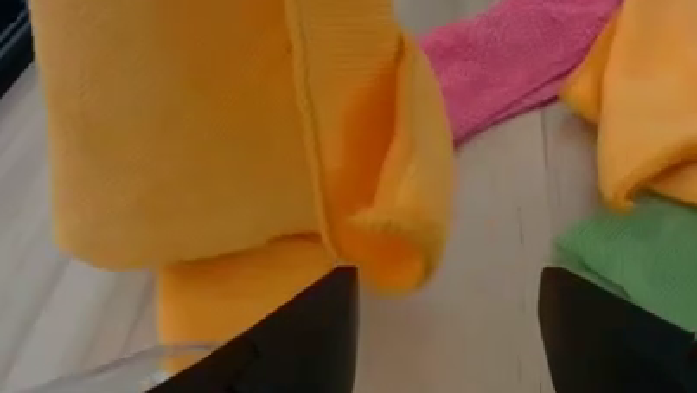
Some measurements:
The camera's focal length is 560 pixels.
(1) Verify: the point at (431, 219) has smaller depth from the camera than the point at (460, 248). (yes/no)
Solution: yes
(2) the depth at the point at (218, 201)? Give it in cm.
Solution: about 22.4 centimetres
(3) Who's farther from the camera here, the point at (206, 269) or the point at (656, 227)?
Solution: the point at (206, 269)
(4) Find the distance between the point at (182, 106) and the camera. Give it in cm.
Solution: about 19.6 centimetres
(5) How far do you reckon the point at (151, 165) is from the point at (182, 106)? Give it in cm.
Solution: about 2.7 centimetres
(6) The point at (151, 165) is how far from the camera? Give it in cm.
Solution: about 20.8 centimetres
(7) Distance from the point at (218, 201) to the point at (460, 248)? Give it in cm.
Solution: about 11.9 centimetres
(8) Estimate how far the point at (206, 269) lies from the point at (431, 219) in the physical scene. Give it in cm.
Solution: about 18.0 centimetres
